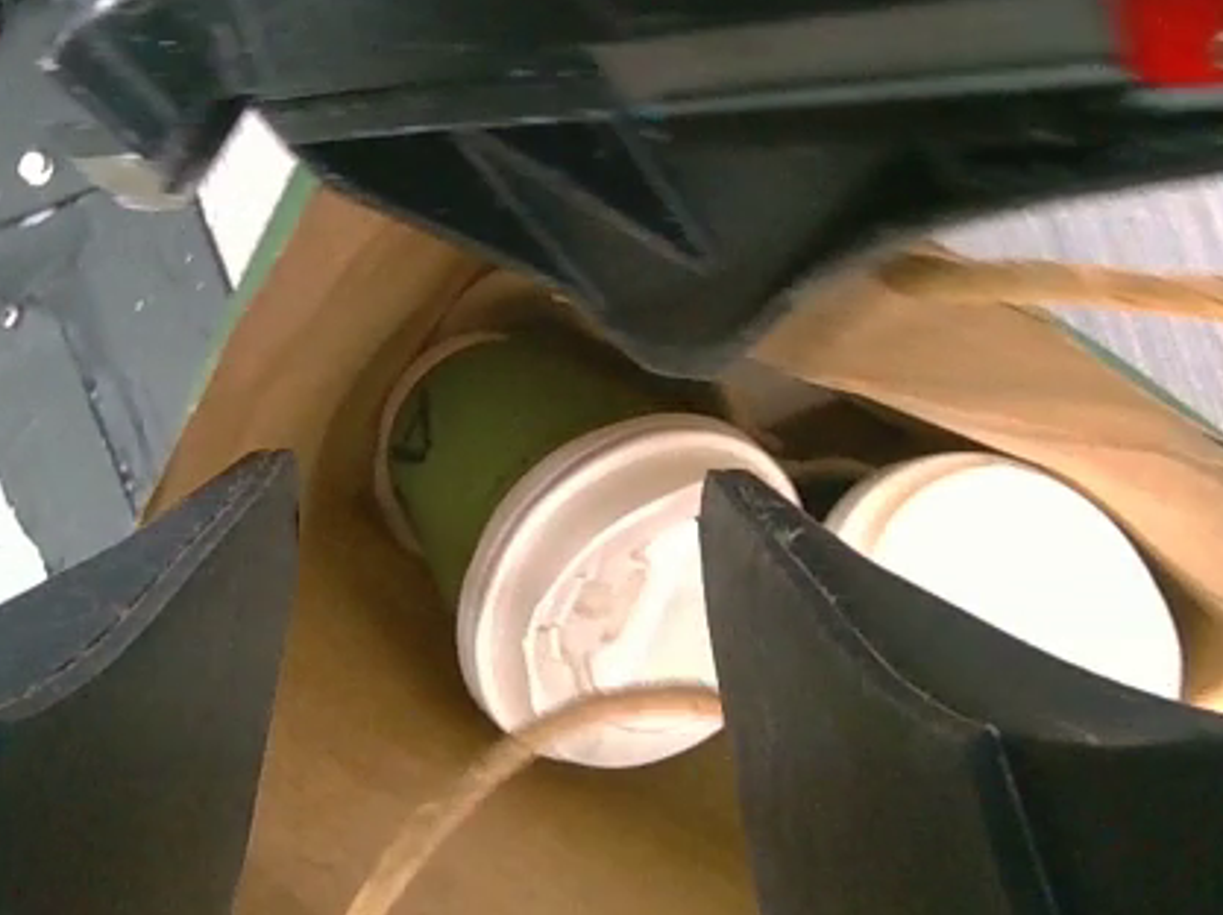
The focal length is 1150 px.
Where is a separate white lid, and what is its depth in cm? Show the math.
Pixel: (983, 532)
Edge pixels: (879, 474), (1176, 634)
Size in pixels = √((1176 − 879)² + (634 − 474)²) = 337 px
Real size ≈ 7.5 cm
Depth = focal length × real size ÷ size in pixels = 1150 × 7.5 ÷ 337 = 25.6 cm
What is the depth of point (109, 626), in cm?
9.0
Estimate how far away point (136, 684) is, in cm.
8.8
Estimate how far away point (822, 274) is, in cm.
12.0
